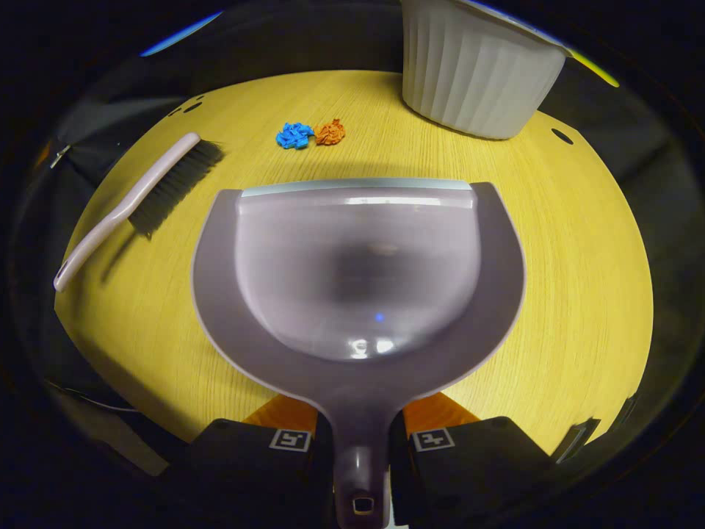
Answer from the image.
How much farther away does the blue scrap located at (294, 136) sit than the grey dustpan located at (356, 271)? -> About 6.6 cm
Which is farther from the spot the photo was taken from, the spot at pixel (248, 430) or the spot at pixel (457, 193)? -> The spot at pixel (457, 193)
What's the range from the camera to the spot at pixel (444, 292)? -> About 14.3 cm
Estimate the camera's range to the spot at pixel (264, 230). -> About 16.3 cm
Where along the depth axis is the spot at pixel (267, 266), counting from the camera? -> About 15.7 cm
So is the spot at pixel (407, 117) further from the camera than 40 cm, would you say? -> No
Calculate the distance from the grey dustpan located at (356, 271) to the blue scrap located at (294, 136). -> About 19.1 cm
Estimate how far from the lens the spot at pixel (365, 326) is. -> About 14.2 cm
